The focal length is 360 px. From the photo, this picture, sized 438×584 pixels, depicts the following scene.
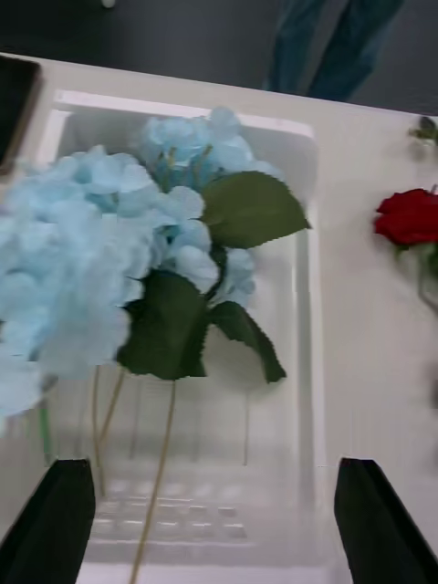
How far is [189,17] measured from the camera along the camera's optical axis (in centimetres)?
152.6

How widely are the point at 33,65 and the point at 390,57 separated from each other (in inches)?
67.08

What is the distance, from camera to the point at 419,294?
16.97 inches

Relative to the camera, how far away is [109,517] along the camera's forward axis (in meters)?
0.28

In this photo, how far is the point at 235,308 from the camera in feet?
1.12

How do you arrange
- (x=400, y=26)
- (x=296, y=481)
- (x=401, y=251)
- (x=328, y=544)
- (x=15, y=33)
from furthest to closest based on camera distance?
(x=400, y=26)
(x=15, y=33)
(x=401, y=251)
(x=296, y=481)
(x=328, y=544)

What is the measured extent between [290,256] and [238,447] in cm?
21.4

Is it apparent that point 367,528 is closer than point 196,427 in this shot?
Yes

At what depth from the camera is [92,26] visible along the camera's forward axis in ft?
4.81

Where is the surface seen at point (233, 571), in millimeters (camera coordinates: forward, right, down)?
(221, 10, 175)

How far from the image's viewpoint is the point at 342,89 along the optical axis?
46.12 inches

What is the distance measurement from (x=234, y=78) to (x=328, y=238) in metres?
1.31

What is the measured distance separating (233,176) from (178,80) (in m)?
0.28

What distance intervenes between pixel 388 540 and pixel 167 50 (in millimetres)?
1751

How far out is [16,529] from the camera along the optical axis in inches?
3.25

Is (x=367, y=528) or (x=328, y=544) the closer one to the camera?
(x=367, y=528)

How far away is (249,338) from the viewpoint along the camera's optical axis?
1.027 feet

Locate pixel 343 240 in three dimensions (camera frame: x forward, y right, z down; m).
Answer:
(0.444, 0.157, -0.064)

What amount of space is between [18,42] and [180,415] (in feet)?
5.59

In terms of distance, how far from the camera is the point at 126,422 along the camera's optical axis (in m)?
0.34

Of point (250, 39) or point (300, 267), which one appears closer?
point (300, 267)

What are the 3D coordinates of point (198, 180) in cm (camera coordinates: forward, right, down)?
(31.9, -1.7, -10.0)

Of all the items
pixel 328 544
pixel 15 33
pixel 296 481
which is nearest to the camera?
pixel 328 544
